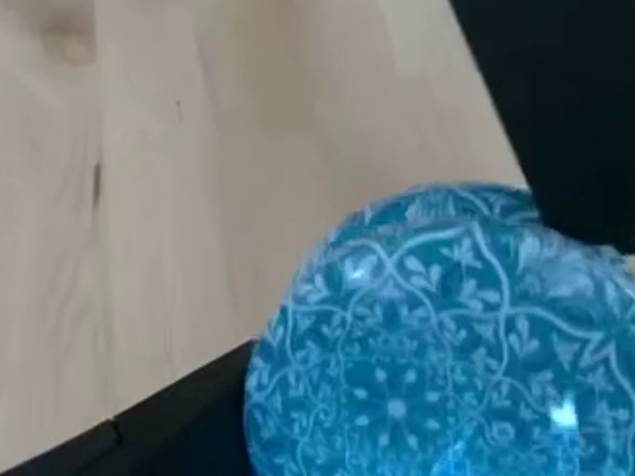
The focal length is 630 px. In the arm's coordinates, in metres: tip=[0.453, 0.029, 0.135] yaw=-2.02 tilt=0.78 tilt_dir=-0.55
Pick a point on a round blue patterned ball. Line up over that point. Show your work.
Round blue patterned ball: pixel (465, 401)
Going straight down, the gripper lands at: (465, 369)
Gap right in the image ≈ -0.005 m
Gap up in the image ≈ -0.010 m
Image right, in the arm's axes = (cos(yaw), sin(yaw)) = (cos(-2.02), sin(-2.02)) = (-0.434, -0.901)
Image up, in the arm's axes = (-sin(yaw), cos(yaw)) = (0.901, -0.434)
Move = gap right × image right + gap up × image up = -0.005 × (-0.434, -0.901) + (-0.010) × (0.901, -0.434) = (-0.007, 0.009) m
Goal = tip + move = (0.453, 0.029) + (-0.007, 0.009) = (0.446, 0.038) m
Length of the move = √((-0.007)² + 0.009²) = 0.011 m
Lined up before moving (within 0.02 m)? 0.011 < 0.02, so yes
